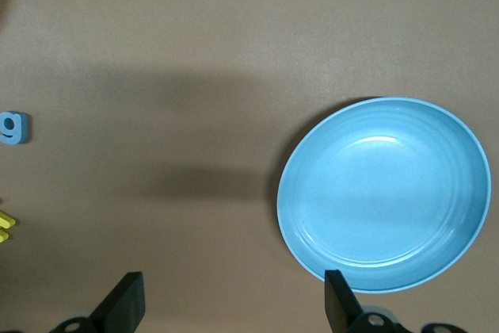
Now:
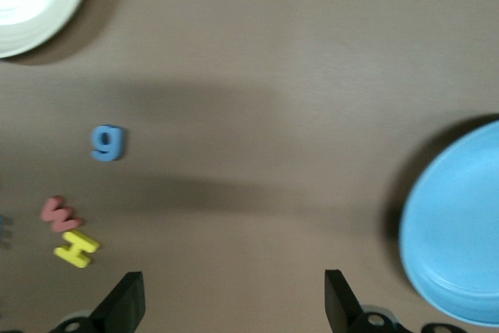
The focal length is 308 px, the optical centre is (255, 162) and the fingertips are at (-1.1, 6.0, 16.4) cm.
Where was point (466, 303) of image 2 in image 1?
[348, 272]
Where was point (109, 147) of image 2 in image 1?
[12, 131]
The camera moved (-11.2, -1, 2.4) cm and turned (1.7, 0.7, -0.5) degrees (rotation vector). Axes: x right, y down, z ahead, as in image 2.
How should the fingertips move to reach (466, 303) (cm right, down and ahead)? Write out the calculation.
Match in image 1: (348, 272)
Lens distortion: small
With the camera's turn undone = (348, 272) rotated by (-1.7, -0.7, 0.5) degrees = (344, 283)
Shift in x = 344 - 466 = -122 px
Pixels from centre = 344 - 255 = 89 px
Depth = (focal length * move right - pixels from centre * move ahead) / shift = (308 * (-11.2) - 89 * 2.4) / (-122) = (-3449.6 - 213.6) / (-122) = -3663.2 / (-122) = 30.0 cm
Right of the camera: about 20.9 cm
Down from the camera: about 13.9 cm
From the fingertips = (right, down, depth) - fingertips = (20.9, 13.9, 30.0) - (-1.1, 6.0, 16.4) = (22.0, 7.9, 13.6) cm
Between the fingers? no
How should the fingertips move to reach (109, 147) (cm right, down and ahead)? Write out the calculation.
Match in image 1: (12, 131)
Lens distortion: small
With the camera's turn undone = (12, 131) rotated by (-1.7, -0.7, 0.5) degrees = (7, 138)
Shift in x = 7 - 109 = -102 px
Pixels from centre = 7 - 255 = -248 px
Depth = (focal length * move right - pixels from centre * move ahead) / shift = (308 * (-11.2) - (-248) * 2.4) / (-102) = (-3449.6 - (-595.2)) / (-102) = -2854.4 / (-102) = 28.0 cm
Right of the camera = (x - centre x) * depth / focal length = (109 - 255) * 28.0 / 308 = -13.3 cm
Down from the camera = (y - centre y) * depth / focal length = (147 - 162) * 28.0 / 308 = -1.4 cm
From the fingertips = (right, down, depth) - fingertips = (-13.3, -1.4, 28.0) - (-1.1, 6.0, 16.4) = (-12.2, -7.4, 11.6) cm
Between the fingers? no
